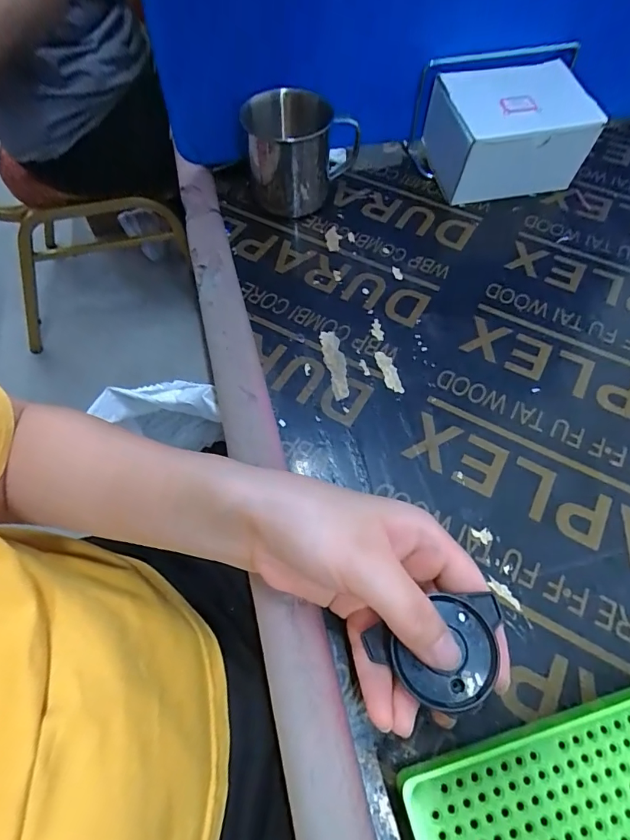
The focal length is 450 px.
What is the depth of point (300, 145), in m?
0.365
